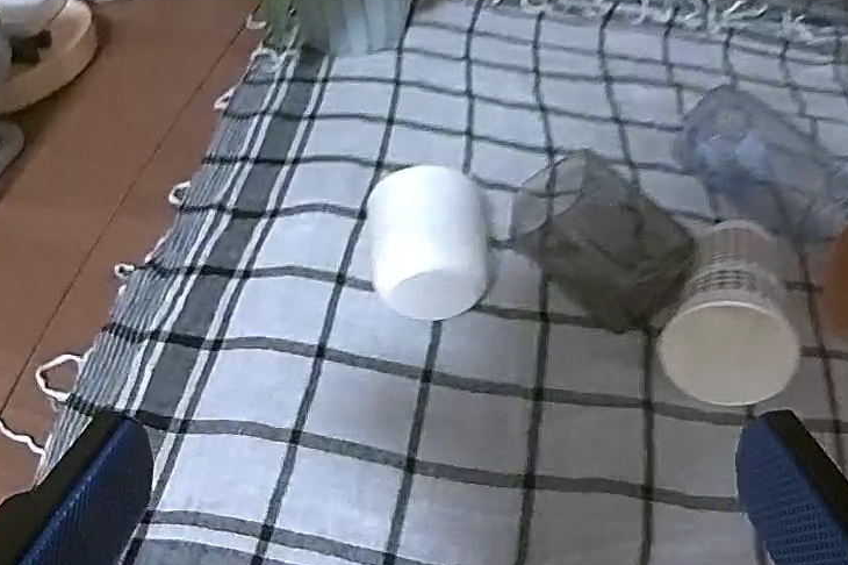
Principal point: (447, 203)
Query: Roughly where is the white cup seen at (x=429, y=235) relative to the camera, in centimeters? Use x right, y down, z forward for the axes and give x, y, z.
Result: -0.8, 1.1, 37.1
